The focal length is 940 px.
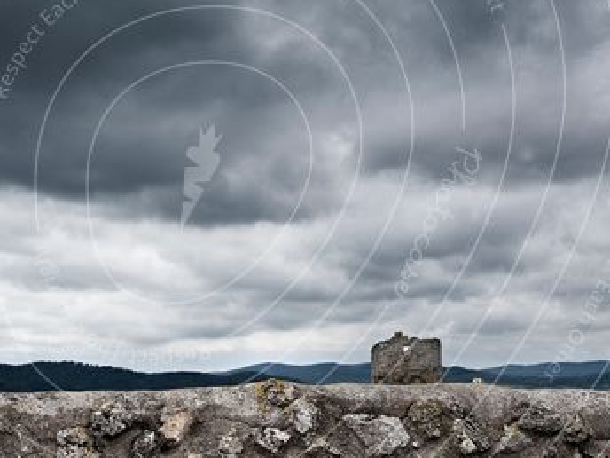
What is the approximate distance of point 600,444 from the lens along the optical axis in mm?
4862

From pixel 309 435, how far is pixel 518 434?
3.43 ft

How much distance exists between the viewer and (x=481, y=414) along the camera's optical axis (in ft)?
15.6

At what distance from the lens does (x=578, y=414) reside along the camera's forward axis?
487cm

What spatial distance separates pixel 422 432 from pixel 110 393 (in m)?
1.54

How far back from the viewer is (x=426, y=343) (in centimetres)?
1360

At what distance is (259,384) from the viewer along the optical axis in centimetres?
467

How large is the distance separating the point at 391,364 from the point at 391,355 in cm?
48

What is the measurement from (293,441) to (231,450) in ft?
1.00

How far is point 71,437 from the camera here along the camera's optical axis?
14.4ft

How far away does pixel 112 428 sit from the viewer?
4.43 m

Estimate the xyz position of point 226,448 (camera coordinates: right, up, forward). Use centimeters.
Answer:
(-39, -106, 450)

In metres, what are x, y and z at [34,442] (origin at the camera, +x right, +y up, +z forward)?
(-1.29, -1.02, 4.35)

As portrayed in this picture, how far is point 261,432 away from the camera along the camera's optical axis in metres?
4.55

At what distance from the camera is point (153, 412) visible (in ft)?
14.7

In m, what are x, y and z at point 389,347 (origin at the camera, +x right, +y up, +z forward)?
(1.10, -1.59, 12.81)

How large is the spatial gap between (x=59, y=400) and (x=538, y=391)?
2.44m

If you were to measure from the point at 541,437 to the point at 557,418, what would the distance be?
13 centimetres
